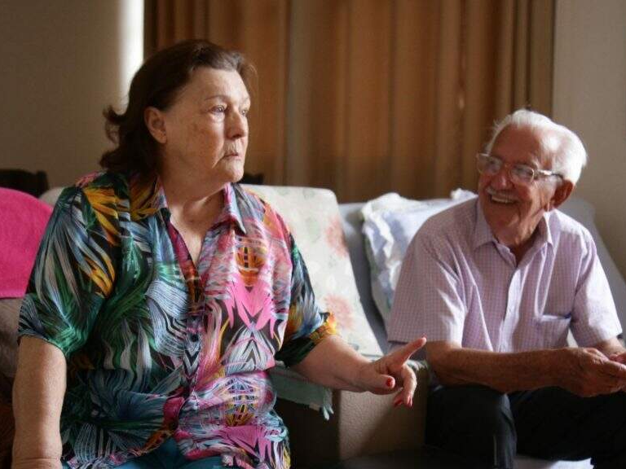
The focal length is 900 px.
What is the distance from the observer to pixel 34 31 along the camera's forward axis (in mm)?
4951

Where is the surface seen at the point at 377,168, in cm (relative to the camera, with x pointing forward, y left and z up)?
(378, -27, 28)

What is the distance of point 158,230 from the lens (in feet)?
4.59

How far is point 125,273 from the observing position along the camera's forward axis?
4.42 ft

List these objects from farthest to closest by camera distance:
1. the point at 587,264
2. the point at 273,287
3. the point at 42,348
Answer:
the point at 587,264, the point at 273,287, the point at 42,348

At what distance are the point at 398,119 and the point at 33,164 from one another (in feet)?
7.54

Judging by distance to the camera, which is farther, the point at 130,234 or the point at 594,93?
the point at 594,93

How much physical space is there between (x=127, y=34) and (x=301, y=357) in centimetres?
392

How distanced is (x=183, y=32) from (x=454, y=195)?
6.96 feet

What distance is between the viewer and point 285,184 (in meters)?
4.11

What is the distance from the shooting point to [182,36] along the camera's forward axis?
14.9ft

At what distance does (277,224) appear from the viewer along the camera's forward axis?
1.58m

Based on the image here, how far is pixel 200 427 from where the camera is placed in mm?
1396

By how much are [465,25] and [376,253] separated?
4.38 feet

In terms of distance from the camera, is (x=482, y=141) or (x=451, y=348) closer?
(x=451, y=348)

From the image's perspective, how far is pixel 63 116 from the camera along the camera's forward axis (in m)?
5.03

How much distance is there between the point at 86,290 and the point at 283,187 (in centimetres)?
130

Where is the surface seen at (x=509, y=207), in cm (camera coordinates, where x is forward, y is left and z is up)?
(187, -41, 6)

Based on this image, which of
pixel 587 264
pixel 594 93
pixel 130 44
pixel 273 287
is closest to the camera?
pixel 273 287

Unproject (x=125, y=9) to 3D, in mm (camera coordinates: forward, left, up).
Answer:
(5067, 1058, 1270)

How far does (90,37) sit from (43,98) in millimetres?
439

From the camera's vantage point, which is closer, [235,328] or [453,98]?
[235,328]

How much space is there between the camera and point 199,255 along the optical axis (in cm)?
144
